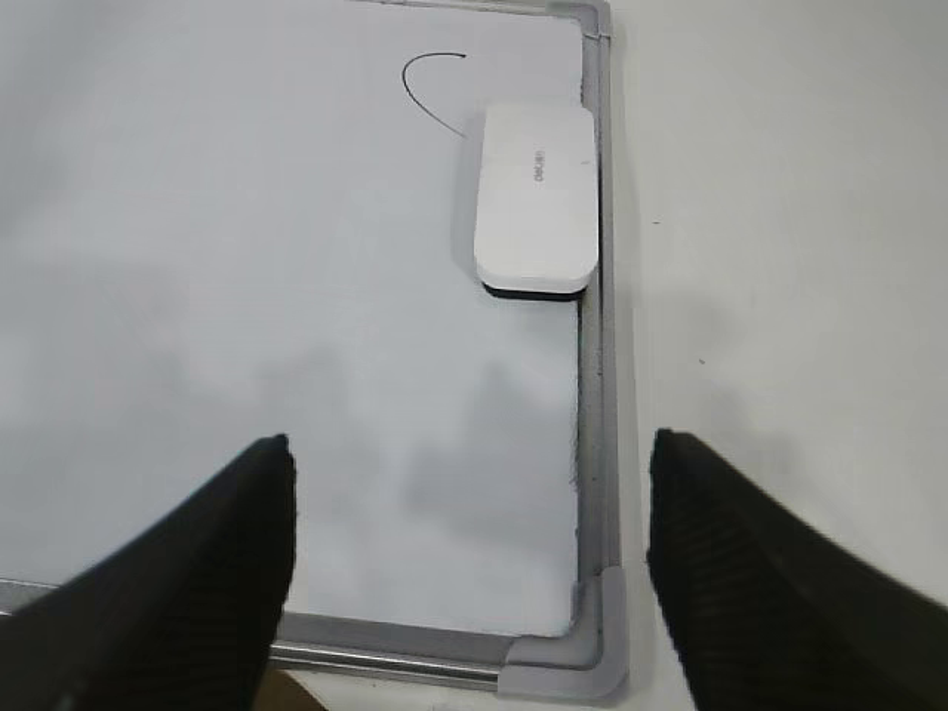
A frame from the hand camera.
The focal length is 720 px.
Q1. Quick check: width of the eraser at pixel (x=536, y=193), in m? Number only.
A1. 0.060

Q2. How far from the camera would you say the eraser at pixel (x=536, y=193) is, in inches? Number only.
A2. 14.7

